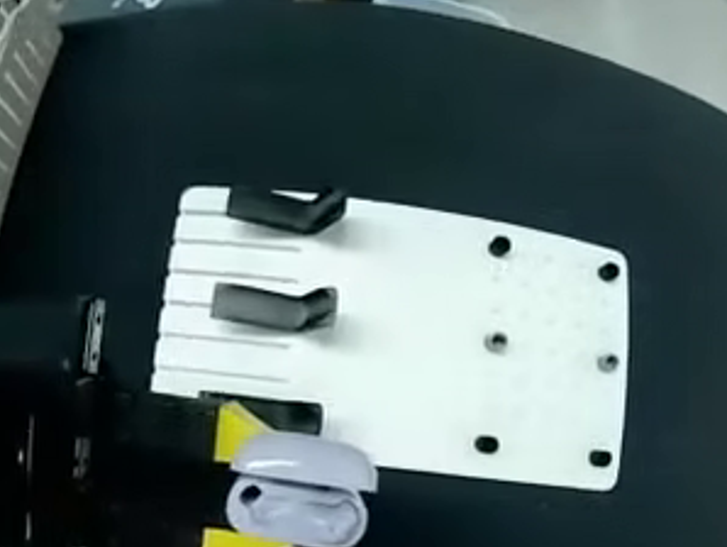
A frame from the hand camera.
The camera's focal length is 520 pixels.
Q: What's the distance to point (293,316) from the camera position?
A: 10.9 inches
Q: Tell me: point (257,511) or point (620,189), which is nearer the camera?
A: Point (257,511)
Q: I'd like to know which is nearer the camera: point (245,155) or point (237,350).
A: Point (237,350)
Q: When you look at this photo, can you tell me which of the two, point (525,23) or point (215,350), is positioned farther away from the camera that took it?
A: Point (525,23)
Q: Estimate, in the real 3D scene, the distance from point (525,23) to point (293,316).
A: 58.3 inches
